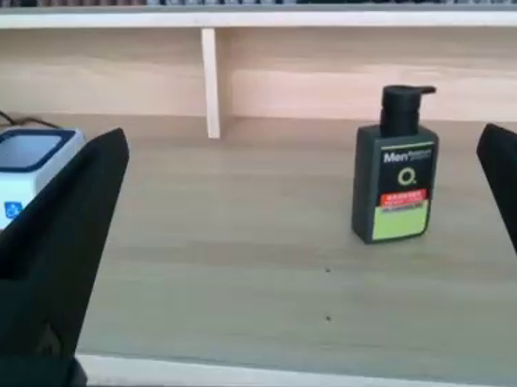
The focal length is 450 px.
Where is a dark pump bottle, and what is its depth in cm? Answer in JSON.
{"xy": [396, 171], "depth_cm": 35.7}
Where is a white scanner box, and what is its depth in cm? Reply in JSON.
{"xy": [11, 171], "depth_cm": 39.4}
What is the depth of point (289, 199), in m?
0.434
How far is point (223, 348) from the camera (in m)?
0.269
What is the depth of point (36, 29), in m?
0.677
